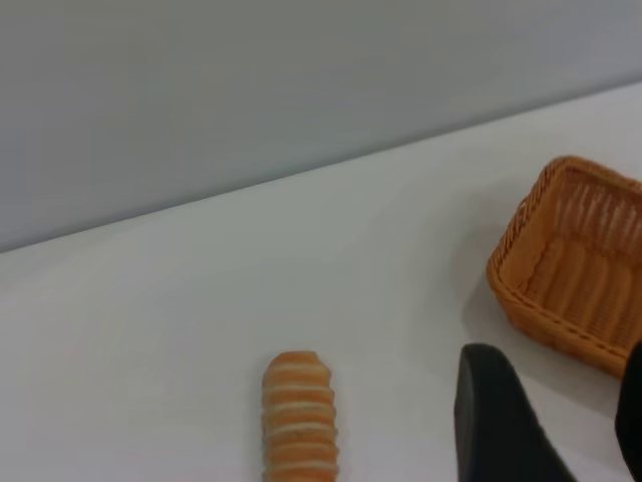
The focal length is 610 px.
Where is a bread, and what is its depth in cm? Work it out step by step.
Location: (299, 422)
Opposite edges: (261, 418), (336, 415)
Span in the image = √((336 - 261)² + (418 - 415)²) = 75 px
Real span ≈ 6.5 cm
Distance = focal length × real span / span in the image = 610 × 6.5 / 75 = 52.9 cm
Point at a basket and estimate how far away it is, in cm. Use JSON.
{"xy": [577, 281], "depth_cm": 62.9}
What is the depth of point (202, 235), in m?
0.701
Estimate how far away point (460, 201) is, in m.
0.727
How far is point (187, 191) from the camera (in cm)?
74.8
